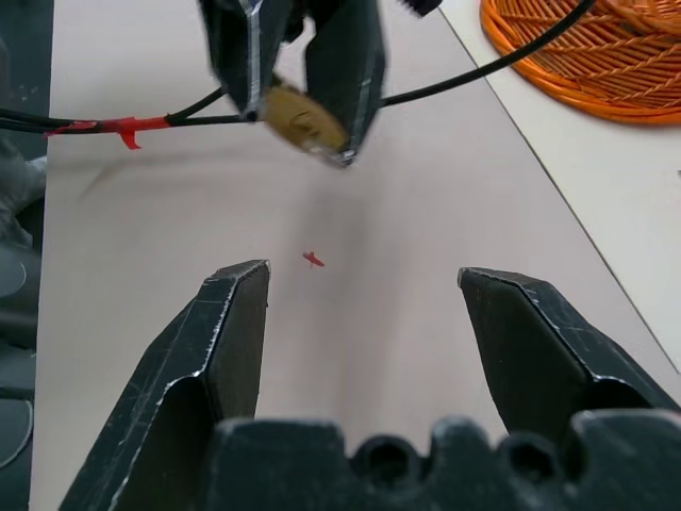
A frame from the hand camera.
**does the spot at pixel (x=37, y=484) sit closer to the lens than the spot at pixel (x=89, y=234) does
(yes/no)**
Yes

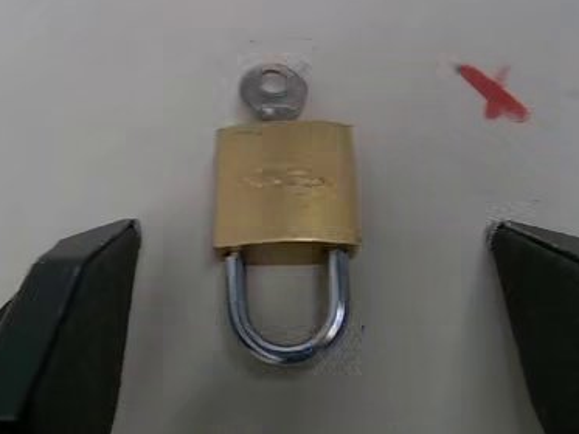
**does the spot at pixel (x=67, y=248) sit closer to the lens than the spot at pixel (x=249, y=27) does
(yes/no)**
Yes

